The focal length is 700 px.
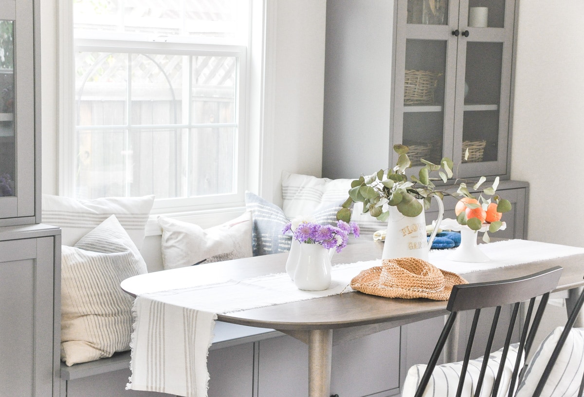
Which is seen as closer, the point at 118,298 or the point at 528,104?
the point at 118,298

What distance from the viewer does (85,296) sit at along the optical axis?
2.30m

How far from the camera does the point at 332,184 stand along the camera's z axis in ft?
10.8

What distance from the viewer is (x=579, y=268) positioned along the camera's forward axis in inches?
90.3

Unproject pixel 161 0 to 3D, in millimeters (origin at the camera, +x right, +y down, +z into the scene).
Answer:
(-569, -860, 3047)

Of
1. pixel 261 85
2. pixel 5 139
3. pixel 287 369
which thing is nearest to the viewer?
pixel 5 139

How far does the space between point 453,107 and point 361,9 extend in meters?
0.67

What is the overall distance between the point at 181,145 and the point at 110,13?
2.11 feet

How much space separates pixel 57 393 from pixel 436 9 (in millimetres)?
2397

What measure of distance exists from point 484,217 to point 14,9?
1622mm

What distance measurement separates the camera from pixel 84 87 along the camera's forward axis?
2.86m

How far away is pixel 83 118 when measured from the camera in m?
2.87

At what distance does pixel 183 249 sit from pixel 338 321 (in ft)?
4.46

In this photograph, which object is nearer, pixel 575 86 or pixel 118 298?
pixel 118 298

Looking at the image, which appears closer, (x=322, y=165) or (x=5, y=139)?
(x=5, y=139)

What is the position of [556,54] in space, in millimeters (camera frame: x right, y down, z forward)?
(1338, -727, 3533)

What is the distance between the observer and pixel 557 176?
3582 millimetres

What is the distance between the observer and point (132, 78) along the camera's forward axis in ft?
9.84

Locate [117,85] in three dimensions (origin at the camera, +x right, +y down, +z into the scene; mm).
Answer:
(-737, -477, 2957)

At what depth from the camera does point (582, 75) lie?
11.2ft

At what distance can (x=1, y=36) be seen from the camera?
2109 millimetres

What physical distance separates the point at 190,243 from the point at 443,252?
1062mm

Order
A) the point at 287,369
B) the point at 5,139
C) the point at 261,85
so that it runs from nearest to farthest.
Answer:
the point at 5,139
the point at 287,369
the point at 261,85
